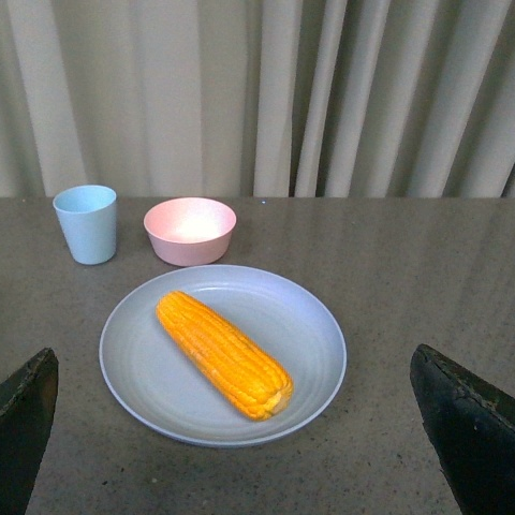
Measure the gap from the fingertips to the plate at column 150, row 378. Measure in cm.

About 30 cm.

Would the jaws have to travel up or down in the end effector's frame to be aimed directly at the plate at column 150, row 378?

Down.

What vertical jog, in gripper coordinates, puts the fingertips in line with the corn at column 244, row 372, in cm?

Down 17 cm.

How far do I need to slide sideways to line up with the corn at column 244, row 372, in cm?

Right 3 cm.

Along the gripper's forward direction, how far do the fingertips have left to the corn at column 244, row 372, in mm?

About 172 mm.

